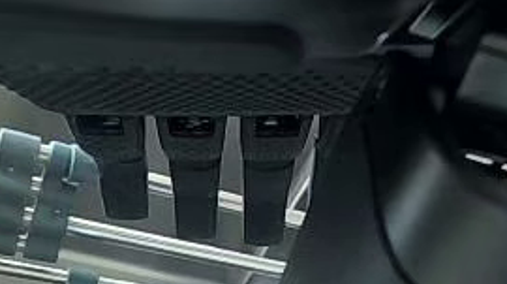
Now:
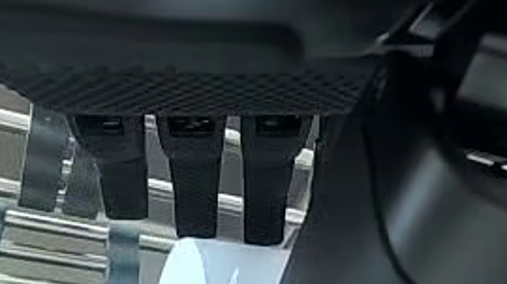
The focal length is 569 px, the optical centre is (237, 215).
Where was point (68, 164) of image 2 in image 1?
[30, 211]
